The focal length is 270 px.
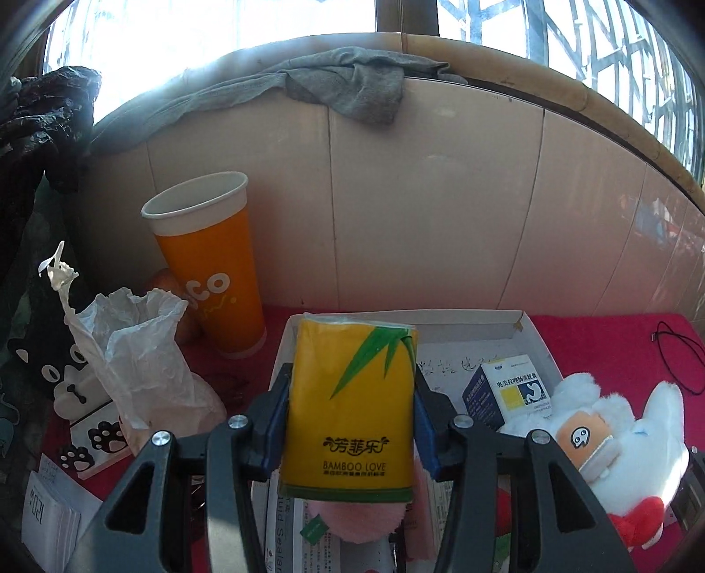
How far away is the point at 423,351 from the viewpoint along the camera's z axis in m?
0.27

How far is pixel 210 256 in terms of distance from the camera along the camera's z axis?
175 millimetres

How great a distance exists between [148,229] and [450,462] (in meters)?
0.36

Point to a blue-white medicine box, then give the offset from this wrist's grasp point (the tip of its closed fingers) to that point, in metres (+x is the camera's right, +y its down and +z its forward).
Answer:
(511, 392), offset (0.122, 0.036, 0.039)

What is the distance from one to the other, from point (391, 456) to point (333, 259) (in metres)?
0.22

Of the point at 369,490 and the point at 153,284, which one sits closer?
the point at 369,490

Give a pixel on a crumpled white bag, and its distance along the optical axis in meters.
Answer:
(137, 353), 0.107 meters

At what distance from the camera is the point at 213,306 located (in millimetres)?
203

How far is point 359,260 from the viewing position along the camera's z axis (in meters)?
0.28

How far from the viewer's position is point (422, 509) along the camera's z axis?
11.7 cm

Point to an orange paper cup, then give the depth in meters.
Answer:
[212, 264], 0.180 meters

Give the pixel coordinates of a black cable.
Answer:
[679,353]

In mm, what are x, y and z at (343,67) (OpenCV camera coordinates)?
(-5, -185, 159)

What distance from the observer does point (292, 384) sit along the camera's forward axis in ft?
0.31

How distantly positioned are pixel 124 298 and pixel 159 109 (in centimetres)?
19.0

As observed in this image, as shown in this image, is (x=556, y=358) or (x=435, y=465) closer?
(x=435, y=465)

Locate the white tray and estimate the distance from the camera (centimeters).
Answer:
(520, 326), 25.6 centimeters

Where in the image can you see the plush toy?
(617, 445)

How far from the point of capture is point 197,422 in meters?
0.14

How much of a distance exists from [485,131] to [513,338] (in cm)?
22.1

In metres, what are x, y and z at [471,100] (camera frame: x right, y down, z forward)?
(0.102, -0.165, 0.166)

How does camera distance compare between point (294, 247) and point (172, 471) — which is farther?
point (294, 247)

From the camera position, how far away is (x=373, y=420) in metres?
0.09
